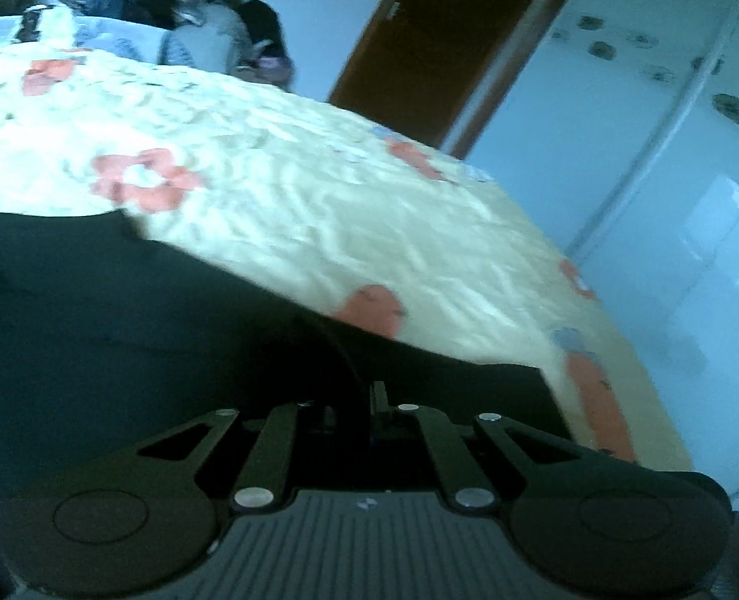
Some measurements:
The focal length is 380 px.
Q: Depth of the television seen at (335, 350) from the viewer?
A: I can't spot any television.
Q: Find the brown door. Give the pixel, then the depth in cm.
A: (450, 53), 200.3 cm
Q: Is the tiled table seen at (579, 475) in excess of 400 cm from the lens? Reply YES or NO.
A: I can't tell, because I don't see any tiled table.
